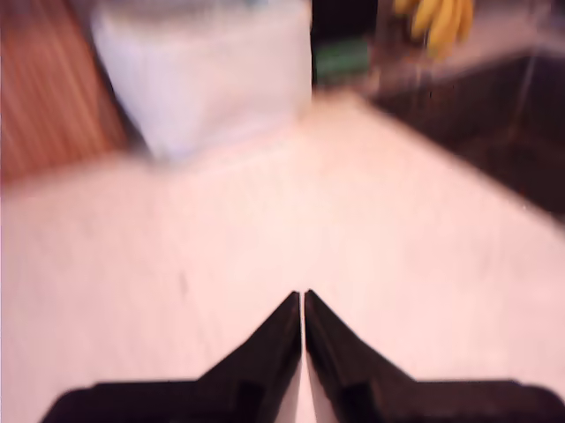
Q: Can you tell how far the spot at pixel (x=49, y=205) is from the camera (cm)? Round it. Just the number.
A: 55
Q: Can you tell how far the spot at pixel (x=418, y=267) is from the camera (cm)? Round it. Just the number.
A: 39
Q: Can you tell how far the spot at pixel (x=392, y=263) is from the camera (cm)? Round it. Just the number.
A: 39
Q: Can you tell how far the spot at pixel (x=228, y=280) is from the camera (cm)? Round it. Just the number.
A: 40
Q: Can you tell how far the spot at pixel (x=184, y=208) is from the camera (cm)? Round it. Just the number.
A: 51
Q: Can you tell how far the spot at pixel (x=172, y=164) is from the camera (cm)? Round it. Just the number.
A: 60
